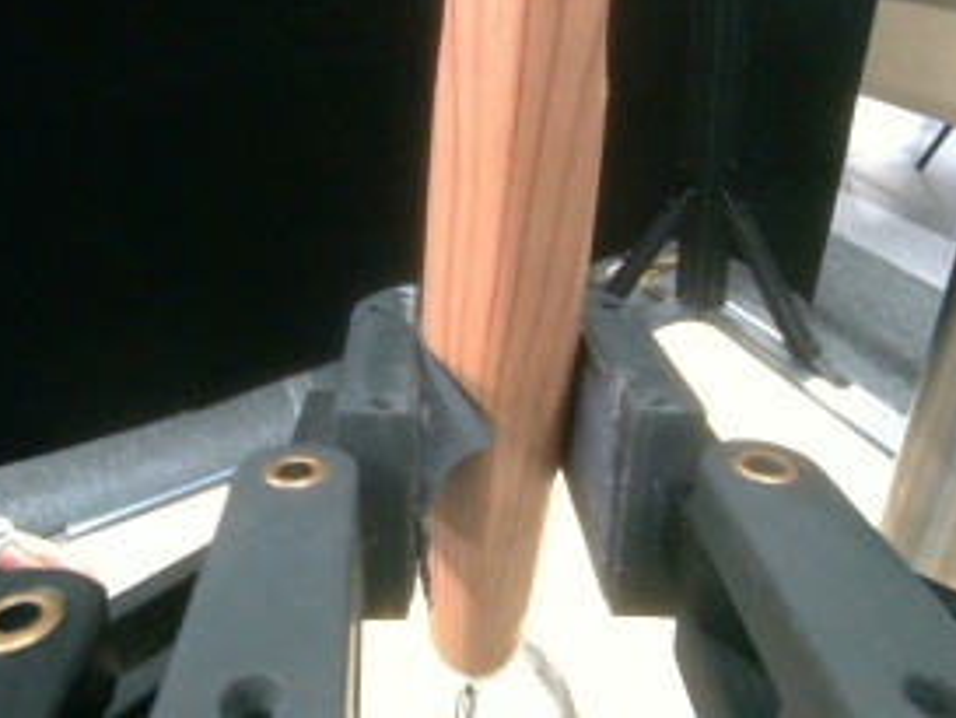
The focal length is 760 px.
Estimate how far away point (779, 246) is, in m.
1.523
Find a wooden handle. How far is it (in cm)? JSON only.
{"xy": [520, 82], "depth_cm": 7.2}
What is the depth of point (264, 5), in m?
1.013
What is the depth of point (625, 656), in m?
0.409
